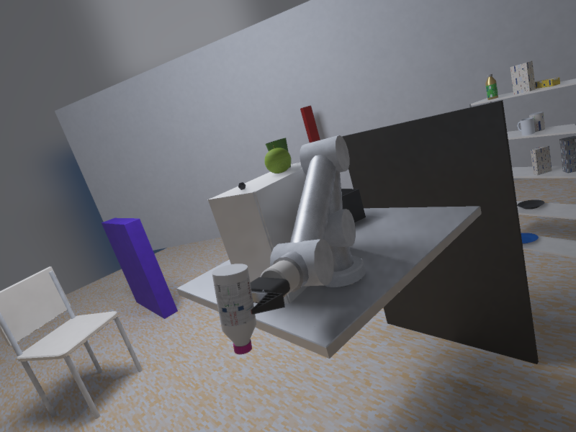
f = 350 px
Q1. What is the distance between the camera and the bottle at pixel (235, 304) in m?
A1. 0.55

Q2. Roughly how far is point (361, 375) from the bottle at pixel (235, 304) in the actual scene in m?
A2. 1.48

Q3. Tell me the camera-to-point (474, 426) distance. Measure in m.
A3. 1.36

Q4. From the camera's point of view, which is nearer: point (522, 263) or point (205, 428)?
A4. point (522, 263)

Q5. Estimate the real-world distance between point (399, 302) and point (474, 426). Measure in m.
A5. 0.72

